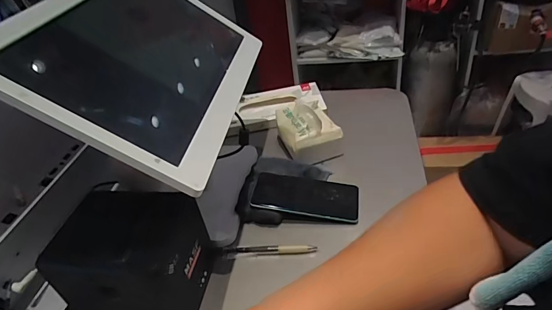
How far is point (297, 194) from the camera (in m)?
0.58
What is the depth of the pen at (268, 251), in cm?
53.3
